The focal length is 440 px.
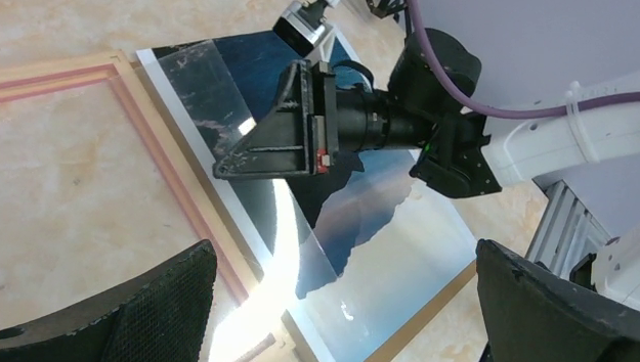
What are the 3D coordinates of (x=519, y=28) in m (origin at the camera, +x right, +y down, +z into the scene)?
(0.318, -0.243, 0.688)

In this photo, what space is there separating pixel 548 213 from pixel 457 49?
18.59 inches

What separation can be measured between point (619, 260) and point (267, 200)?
37.4 centimetres

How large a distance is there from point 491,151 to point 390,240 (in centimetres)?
19.0

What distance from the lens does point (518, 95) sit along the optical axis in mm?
747

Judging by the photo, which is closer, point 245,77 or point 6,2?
point 6,2

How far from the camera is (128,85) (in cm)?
45.4

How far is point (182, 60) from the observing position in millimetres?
498

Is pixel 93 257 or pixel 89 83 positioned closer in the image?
pixel 93 257

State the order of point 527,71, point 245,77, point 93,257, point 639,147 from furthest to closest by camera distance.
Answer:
point 527,71 > point 245,77 > point 93,257 > point 639,147

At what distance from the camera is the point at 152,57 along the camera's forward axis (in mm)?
481

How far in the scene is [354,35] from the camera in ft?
2.208

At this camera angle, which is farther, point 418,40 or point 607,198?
point 607,198

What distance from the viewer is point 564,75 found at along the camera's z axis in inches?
26.95

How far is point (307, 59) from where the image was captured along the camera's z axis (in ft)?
1.271

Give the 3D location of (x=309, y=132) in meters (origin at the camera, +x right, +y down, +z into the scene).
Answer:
(-0.008, -0.041, 0.383)

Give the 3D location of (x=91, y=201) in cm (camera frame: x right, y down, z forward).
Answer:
(-19.7, 1.8, 39.4)

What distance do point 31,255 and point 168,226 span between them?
0.347 ft

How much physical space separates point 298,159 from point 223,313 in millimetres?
156

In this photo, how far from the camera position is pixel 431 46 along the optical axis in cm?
36.7

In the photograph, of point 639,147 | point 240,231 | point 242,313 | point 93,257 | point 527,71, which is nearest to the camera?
point 639,147

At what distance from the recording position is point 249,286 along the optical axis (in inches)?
16.64

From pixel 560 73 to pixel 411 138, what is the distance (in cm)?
42.1
